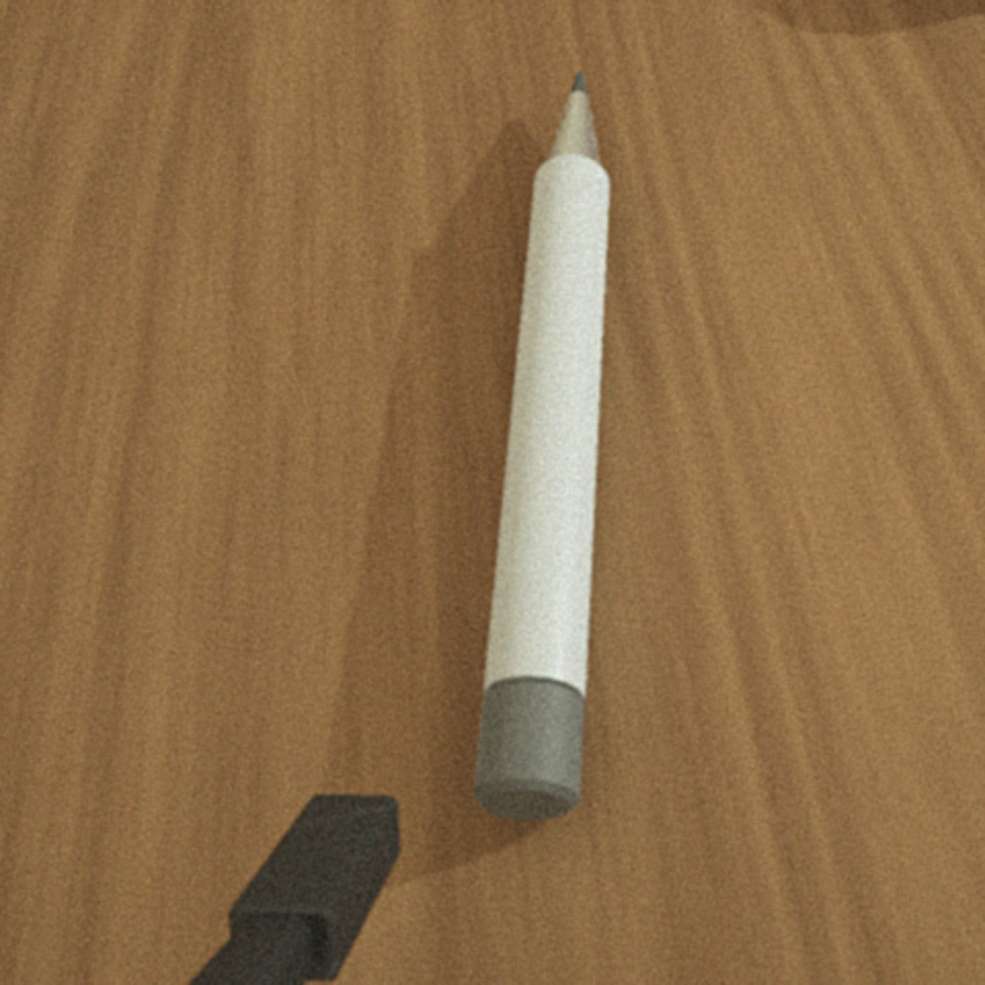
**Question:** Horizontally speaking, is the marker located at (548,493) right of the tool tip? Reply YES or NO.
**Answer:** NO

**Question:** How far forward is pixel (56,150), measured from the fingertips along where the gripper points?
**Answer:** 0.143 m

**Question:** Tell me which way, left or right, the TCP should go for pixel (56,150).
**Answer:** Left

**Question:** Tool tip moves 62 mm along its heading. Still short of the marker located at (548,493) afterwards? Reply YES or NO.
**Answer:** NO

